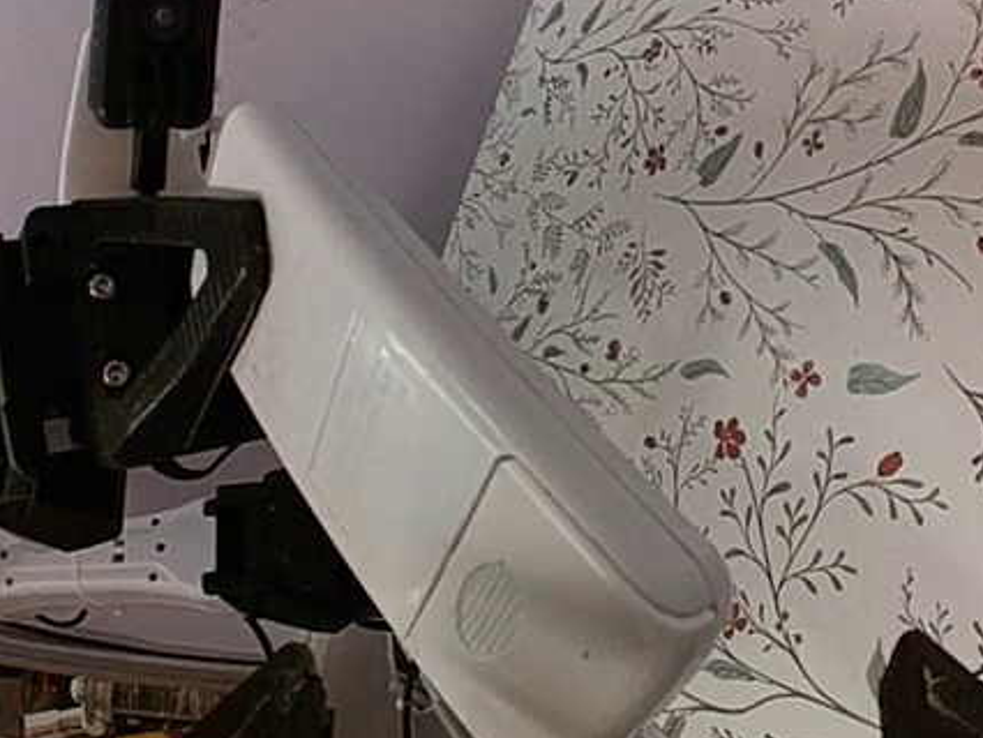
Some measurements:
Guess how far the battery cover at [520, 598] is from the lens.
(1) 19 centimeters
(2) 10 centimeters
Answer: 2
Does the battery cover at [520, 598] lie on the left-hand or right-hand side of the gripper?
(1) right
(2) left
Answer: 2
